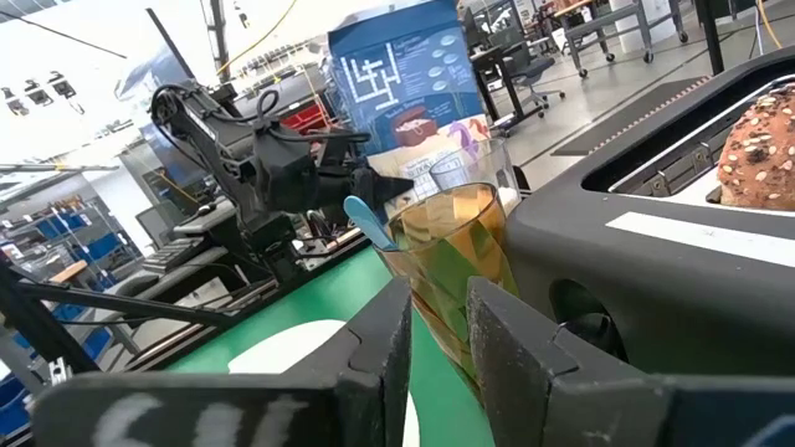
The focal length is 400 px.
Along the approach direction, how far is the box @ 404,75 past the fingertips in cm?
44.4 centimeters
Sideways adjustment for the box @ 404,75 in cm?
left: 0.3 centimeters
